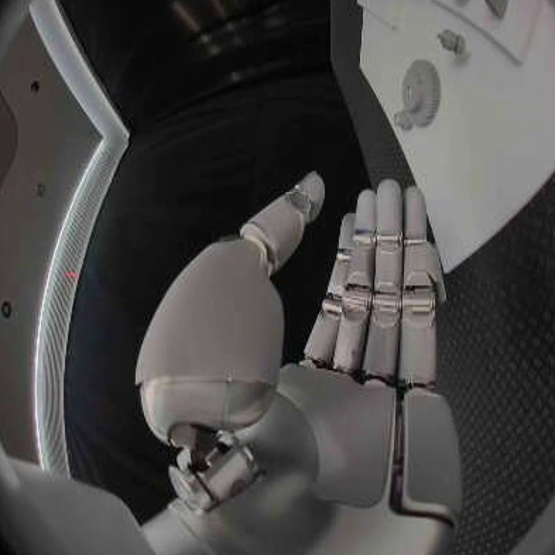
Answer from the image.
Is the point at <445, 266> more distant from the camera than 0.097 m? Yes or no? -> yes
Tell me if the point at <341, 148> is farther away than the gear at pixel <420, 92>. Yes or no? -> yes
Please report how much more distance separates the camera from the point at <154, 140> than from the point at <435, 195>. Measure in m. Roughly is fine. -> 1.08 m
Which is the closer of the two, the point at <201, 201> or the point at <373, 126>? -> the point at <373, 126>
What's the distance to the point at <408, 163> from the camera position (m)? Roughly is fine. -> 0.20 m
